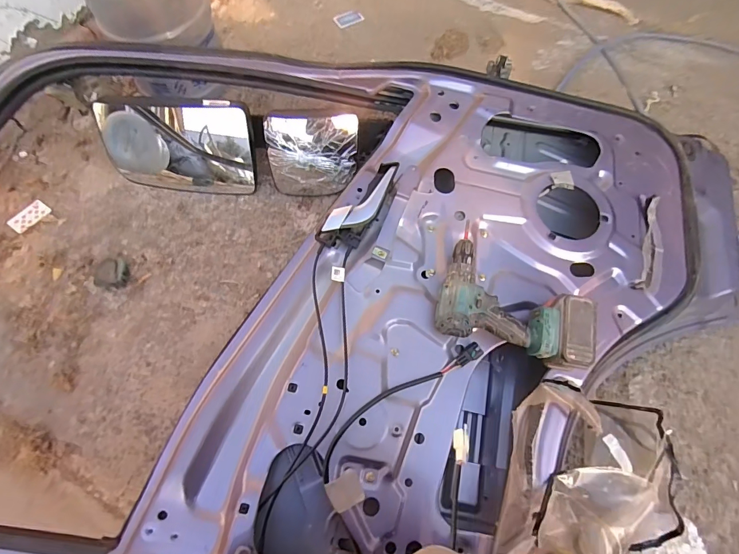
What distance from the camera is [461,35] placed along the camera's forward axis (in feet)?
4.103

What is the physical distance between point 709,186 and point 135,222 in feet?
4.220

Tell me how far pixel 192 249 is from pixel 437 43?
36.88 inches

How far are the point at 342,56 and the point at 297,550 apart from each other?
4.064ft

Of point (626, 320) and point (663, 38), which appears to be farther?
point (663, 38)

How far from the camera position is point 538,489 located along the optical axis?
23.75 inches

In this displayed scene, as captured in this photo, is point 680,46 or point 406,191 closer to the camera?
point 406,191

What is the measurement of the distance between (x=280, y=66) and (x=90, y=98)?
1.506ft

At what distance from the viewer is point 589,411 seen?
0.665 metres

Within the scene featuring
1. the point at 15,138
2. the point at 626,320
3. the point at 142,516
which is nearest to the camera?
the point at 142,516

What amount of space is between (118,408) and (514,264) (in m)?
0.798

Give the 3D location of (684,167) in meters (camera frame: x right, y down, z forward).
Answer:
(0.650, -0.226, 0.837)

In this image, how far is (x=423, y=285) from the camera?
0.711 meters

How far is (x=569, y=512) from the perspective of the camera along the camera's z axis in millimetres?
593

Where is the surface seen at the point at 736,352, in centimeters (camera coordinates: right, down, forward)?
(73.8, 15.2, 81.4)

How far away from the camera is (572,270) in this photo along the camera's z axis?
29.16 inches

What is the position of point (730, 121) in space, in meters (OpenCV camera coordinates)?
(0.954, -0.411, 1.073)

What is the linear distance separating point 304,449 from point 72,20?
4.148 ft

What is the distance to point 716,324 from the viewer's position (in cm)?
83.5

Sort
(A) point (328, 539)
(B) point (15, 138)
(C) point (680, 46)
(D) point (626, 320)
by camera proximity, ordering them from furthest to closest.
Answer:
(C) point (680, 46) > (B) point (15, 138) > (D) point (626, 320) > (A) point (328, 539)

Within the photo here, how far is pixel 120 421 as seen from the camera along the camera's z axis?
77.4cm

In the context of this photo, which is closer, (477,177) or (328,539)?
(328,539)

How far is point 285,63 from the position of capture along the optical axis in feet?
2.992
